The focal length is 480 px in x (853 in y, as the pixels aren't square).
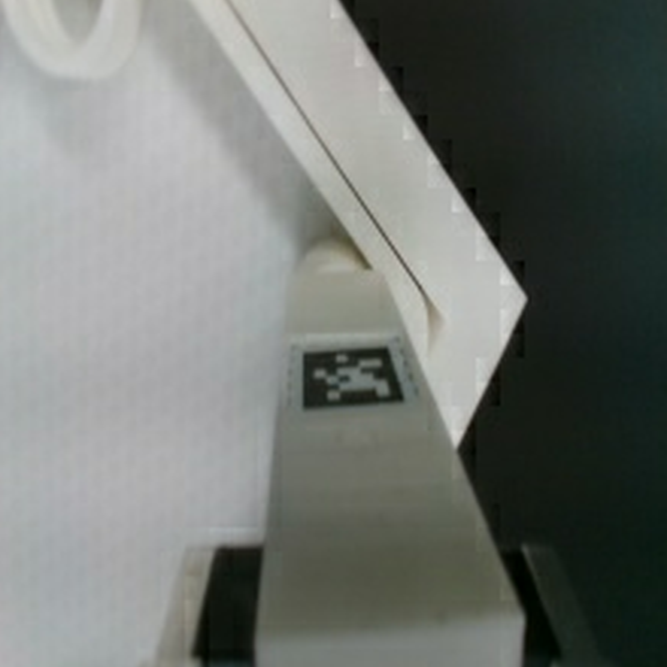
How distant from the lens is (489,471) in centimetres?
19.8

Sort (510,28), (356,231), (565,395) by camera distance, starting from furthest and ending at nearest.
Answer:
(565,395)
(510,28)
(356,231)

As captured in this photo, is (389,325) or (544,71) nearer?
(389,325)

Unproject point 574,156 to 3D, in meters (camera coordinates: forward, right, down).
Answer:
(0.183, 0.092, -0.038)

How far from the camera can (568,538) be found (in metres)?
0.206

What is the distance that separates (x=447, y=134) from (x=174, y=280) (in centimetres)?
10.5

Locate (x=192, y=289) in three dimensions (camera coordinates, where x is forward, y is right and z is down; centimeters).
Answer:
(17.5, -5.2, -0.9)

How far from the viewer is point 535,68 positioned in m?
0.177

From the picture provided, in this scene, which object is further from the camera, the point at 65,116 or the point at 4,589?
the point at 4,589

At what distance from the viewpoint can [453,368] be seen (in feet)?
0.527

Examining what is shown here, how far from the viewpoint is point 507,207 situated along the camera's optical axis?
0.183 m

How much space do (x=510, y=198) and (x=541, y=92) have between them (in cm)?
2.4

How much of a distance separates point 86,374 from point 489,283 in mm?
144

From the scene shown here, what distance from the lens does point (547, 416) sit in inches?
7.76

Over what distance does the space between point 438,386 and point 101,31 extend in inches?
4.85

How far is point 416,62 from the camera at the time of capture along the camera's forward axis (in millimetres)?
173

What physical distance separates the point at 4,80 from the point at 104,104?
3.2cm

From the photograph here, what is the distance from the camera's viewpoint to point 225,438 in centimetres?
18.4

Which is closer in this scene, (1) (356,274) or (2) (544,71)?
(1) (356,274)

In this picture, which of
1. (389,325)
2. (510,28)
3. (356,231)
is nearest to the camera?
(389,325)

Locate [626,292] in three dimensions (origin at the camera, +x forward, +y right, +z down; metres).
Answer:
(0.193, 0.118, -0.009)

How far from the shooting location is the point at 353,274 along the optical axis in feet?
0.511

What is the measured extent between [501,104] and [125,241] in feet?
0.457
